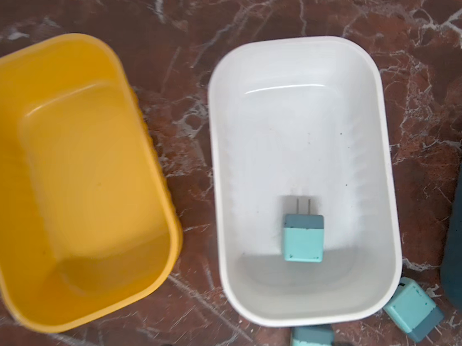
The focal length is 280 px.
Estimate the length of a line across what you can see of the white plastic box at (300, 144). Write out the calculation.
Actual span ≈ 24.7 cm
Edges: (292, 39), (315, 324)
Apparent span = √((315 - 292)² + (324 - 39)²) = 286 px
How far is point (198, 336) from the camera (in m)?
0.31
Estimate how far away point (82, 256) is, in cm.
31.0
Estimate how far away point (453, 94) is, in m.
0.33
